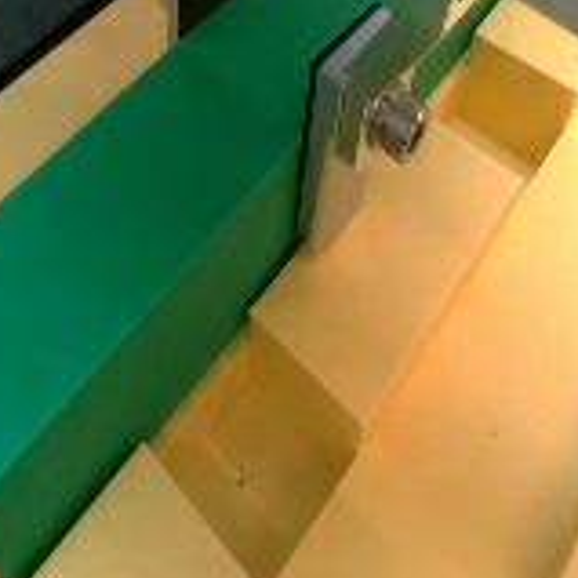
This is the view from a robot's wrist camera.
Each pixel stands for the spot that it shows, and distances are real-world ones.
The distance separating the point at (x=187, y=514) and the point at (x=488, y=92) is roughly 13.7 cm.
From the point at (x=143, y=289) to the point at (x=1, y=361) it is 2.6 cm.
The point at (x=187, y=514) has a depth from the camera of 11.3 cm.
